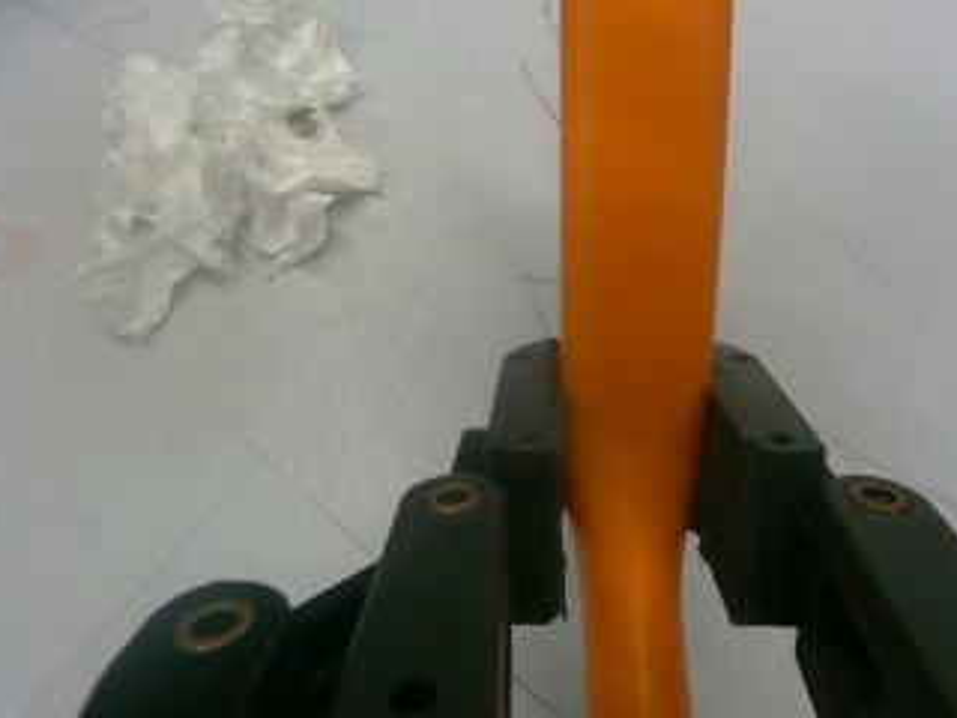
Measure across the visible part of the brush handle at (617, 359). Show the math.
Real size ≈ 2.1 cm
Edges: (560, 359), (710, 359)
Size in pixels = 710 − 560 = 150 px
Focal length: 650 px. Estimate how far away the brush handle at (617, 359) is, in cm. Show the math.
Distance = focal length × real size ÷ size in pixels = 650 × 2.1 ÷ 150 = 9.1 cm
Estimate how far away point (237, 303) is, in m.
0.22
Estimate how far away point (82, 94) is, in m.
0.29
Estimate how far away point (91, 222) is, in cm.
25.0
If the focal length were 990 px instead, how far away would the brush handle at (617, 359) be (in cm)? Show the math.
Distance = focal length × real size ÷ size in pixels = 990 × 2.1 ÷ 150 = 13.9 cm
